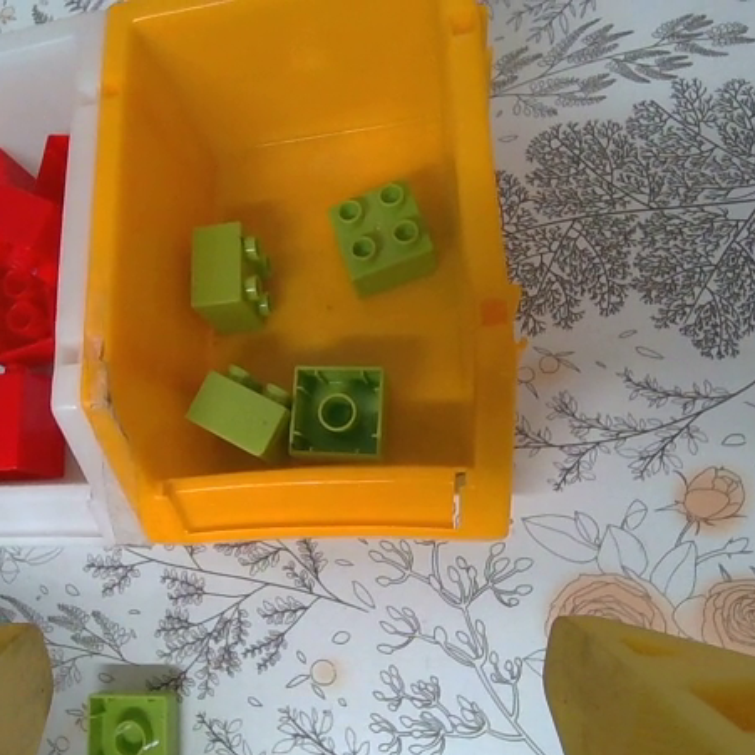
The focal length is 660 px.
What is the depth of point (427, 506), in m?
0.20
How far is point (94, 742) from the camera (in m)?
0.24
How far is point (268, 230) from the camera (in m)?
0.27
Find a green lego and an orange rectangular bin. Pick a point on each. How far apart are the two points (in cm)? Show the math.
Green lego: pixel (382, 238), depth ≈ 23.8 cm
Orange rectangular bin: pixel (256, 112), depth ≈ 25.8 cm
Gap in the image plane ≈ 7.2 cm
Depth gap = 25.8 − 23.8 = 2.0 cm
Distance = √(gap in the image plane² + depth gap²) = √(7.2² + 2.0²) = 7.5 cm
